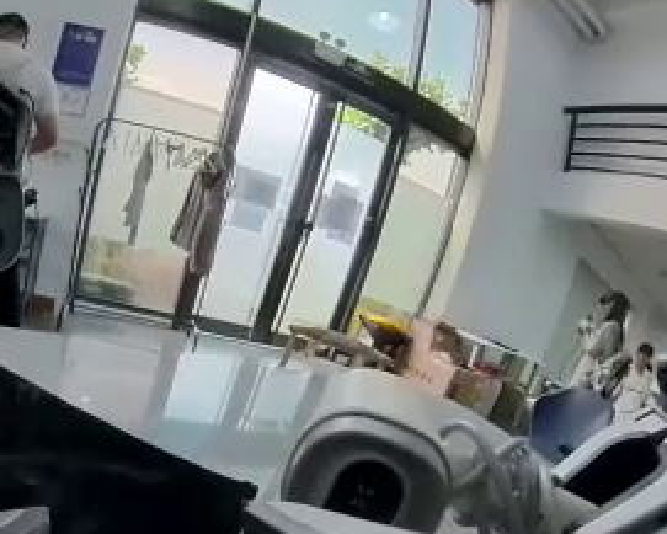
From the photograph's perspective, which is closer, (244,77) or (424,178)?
(244,77)

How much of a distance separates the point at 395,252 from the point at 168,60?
2671 millimetres

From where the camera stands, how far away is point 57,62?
6.294 ft

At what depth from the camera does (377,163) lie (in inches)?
146.46

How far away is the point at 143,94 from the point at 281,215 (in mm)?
1495

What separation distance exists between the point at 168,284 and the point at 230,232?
2.227ft

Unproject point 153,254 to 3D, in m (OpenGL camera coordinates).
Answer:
(-1.355, 0.129, -2.674)

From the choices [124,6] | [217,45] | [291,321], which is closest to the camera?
[124,6]

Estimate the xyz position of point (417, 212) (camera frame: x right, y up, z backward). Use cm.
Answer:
(83.8, 53.5, -404.6)

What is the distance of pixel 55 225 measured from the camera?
2053 millimetres

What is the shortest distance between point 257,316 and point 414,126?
237.7cm

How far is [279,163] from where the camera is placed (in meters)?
3.202

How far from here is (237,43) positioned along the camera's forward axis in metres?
2.804

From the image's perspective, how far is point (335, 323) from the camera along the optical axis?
3.752m

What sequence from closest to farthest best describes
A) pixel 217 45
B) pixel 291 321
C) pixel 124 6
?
pixel 124 6 < pixel 217 45 < pixel 291 321

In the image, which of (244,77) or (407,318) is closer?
(244,77)

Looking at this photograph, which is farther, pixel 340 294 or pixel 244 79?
pixel 340 294

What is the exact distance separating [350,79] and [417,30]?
3.454 feet

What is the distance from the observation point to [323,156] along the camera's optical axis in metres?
3.409

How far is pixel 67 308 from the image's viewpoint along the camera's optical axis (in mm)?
2170

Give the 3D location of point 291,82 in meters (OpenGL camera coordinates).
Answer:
(-0.254, 1.558, -3.149)

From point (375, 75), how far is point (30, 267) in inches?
130.49

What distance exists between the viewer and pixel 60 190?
80.61 inches
